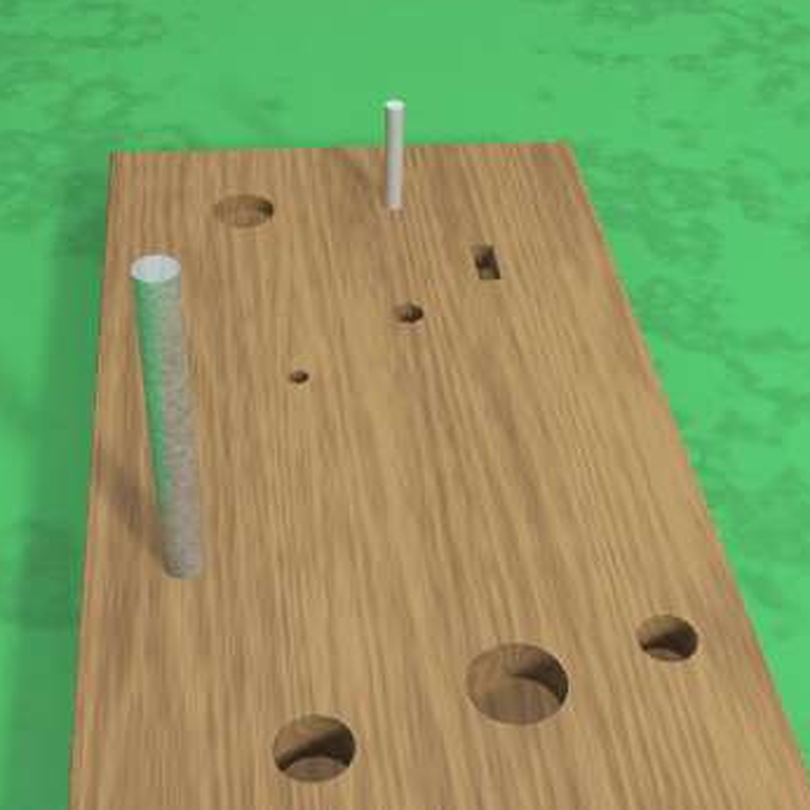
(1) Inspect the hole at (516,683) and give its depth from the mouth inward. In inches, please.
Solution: 0.3
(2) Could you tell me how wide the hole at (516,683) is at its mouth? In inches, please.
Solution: 0.7
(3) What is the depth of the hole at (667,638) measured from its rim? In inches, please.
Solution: 0.3
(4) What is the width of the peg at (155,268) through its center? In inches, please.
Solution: 0.3
